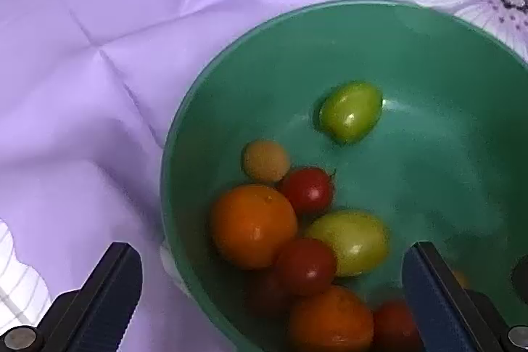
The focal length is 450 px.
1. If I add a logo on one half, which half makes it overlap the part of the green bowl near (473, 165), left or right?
Right.
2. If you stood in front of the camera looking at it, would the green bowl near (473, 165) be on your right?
No.
